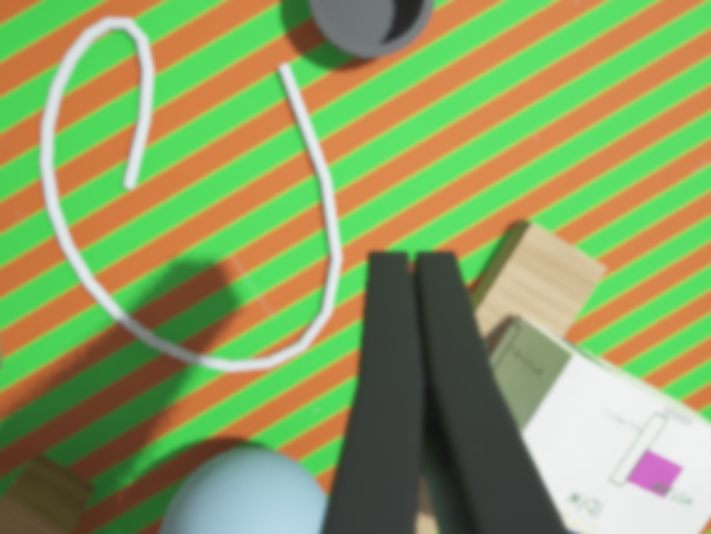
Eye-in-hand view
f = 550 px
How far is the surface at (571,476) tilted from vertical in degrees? 81
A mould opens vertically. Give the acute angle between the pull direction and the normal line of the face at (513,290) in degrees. 0
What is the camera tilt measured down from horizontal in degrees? 74
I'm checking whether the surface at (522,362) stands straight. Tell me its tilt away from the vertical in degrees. 9
